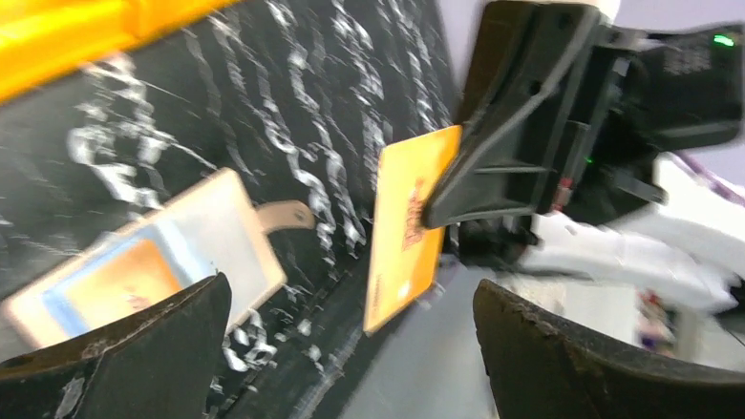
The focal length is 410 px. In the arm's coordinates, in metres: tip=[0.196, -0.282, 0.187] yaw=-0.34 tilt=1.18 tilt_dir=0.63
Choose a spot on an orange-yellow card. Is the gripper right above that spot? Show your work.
Orange-yellow card: at (414, 161)
Spot straight below the gripper: (129, 260)
Gap right in the image ≈ 0.023 m
Gap up in the image ≈ 0.045 m
Image right, in the arm's axes = (cos(yaw), sin(yaw)) = (cos(-0.34), sin(-0.34)) = (0.943, -0.333)
Image up, in the arm's axes = (-sin(yaw), cos(yaw)) = (0.333, 0.943)
Move = gap right × image right + gap up × image up = 0.023 × (0.943, -0.333) + 0.045 × (0.333, 0.943) = (0.037, 0.035) m
New position = tip + move = (0.196, -0.282) + (0.037, 0.035) = (0.233, -0.247) m
Distance to move = √(0.037² + 0.035²) = 0.051 m
Lined up (within 0.02 m)? 0.051 ≥ 0.02, so no
